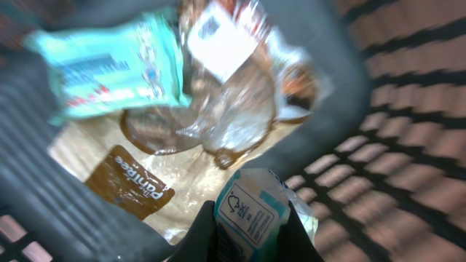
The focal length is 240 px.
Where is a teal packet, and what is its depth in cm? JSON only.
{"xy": [115, 65], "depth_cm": 18.0}
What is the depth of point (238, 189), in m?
0.077
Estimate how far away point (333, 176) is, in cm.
20.0
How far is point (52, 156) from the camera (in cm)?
22.6
